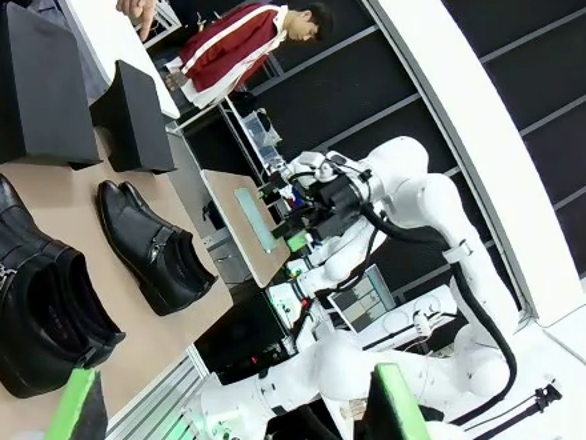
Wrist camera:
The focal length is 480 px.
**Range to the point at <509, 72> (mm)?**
4207 mm or so.

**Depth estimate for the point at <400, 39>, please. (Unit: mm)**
Depth: 4401 mm.

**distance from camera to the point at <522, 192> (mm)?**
Roughly 4280 mm.

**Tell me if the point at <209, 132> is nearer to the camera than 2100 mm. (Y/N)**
N

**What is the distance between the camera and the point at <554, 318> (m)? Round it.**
Maybe 4.30 m.

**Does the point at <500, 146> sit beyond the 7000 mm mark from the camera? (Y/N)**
N

